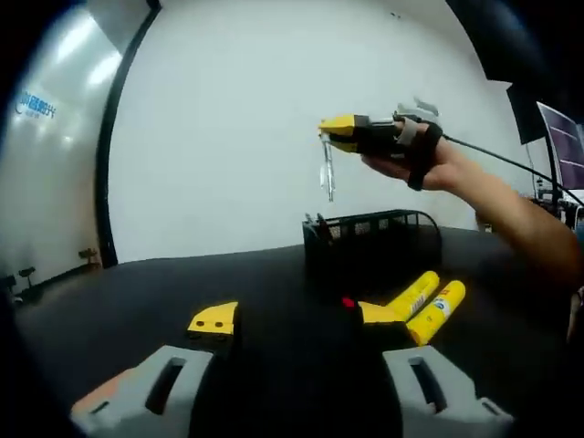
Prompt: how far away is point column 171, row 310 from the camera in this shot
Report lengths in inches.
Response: 8.7 in

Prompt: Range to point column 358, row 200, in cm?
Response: 67.1 cm

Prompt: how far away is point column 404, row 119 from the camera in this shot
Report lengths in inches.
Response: 7.6 in

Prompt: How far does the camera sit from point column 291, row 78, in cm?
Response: 60.3 cm

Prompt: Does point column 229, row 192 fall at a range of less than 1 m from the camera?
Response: Yes

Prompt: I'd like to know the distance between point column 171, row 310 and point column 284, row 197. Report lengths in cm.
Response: 47.4 cm

